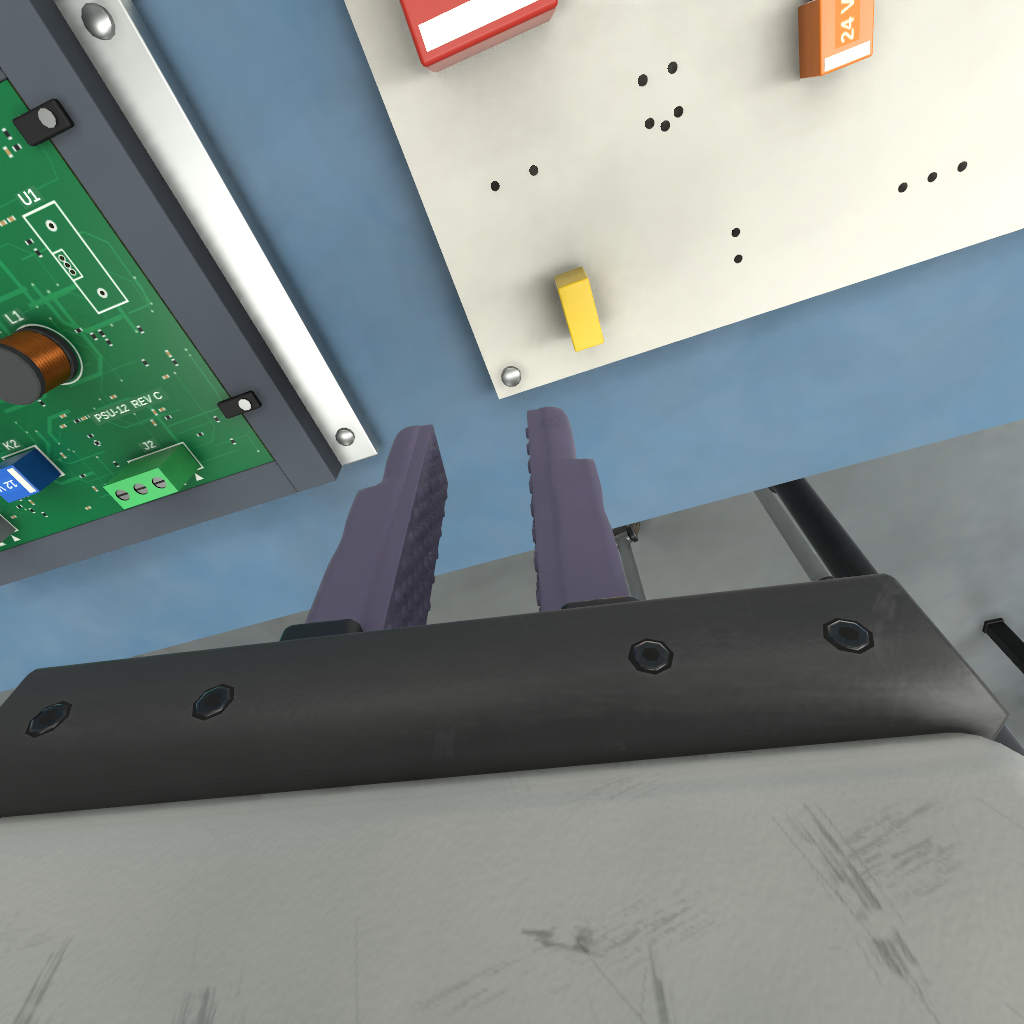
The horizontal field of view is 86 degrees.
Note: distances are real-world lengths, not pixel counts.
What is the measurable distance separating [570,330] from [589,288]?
0.055 ft

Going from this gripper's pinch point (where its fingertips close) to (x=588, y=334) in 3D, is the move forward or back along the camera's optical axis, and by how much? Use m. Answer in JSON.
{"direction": "forward", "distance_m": 0.062}

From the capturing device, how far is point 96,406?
242 millimetres

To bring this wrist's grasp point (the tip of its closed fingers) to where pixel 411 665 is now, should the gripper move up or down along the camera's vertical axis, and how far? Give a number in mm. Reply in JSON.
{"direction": "down", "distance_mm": 36}

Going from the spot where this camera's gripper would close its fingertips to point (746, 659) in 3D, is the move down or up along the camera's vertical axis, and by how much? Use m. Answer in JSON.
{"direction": "down", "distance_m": 0.033}

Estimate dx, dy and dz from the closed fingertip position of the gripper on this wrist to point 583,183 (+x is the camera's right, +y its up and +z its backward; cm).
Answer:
(3.4, 10.3, -4.9)

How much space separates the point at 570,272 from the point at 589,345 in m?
0.030

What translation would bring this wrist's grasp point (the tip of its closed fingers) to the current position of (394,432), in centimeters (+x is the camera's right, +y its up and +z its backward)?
(-5.2, 2.2, -12.3)

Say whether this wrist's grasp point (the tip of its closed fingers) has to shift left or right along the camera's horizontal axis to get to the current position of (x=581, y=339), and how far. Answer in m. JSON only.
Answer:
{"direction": "right", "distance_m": 0.035}

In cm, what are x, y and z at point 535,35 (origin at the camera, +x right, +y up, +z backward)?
(0.8, 15.4, -17.6)

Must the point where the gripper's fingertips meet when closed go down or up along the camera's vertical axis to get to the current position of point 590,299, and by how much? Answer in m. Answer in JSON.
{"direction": "up", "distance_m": 0.063}

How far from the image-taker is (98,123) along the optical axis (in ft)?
0.597

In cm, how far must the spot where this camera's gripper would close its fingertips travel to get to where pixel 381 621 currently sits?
7.4

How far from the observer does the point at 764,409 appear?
268 mm

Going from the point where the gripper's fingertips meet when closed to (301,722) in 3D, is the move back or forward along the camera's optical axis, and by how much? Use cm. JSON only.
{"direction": "back", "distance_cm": 9.2}

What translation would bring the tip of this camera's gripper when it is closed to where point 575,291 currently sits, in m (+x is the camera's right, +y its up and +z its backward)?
(0.031, 0.065, -0.052)

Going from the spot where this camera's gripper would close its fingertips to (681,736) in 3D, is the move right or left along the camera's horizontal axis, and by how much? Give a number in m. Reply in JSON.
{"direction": "right", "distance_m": 0.023}

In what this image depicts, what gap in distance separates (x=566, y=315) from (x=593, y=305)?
0.011 metres

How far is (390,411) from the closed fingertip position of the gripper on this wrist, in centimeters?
13.1

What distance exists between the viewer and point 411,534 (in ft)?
0.359
